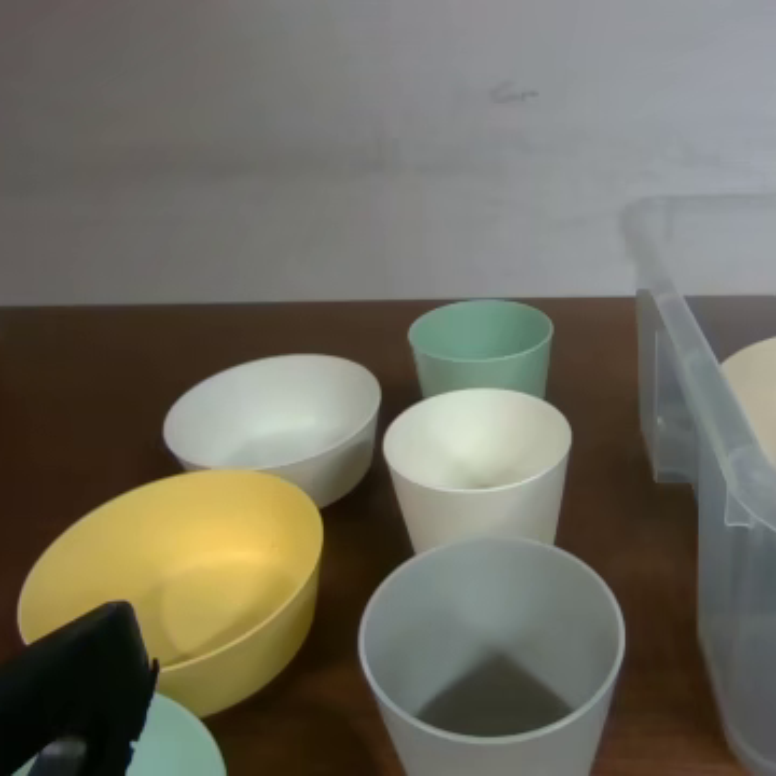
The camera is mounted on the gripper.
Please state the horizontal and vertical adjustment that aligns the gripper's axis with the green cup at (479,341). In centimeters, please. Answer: Shift 0.7cm left and 8.3cm down.
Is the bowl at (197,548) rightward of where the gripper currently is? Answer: No.
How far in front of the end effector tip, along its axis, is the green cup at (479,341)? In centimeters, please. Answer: Approximately 31.0cm.
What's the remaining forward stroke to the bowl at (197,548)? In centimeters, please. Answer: Roughly 20.2cm ahead of the tips.
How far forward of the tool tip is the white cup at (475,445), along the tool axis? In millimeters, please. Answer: The white cup at (475,445): 215mm.
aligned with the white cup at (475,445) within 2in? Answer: No.
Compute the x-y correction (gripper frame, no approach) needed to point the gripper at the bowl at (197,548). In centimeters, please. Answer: It's 14.4cm left and 14.9cm down.
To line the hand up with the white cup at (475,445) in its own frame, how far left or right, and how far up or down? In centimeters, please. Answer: Shift 0.7cm left and 9.7cm down.
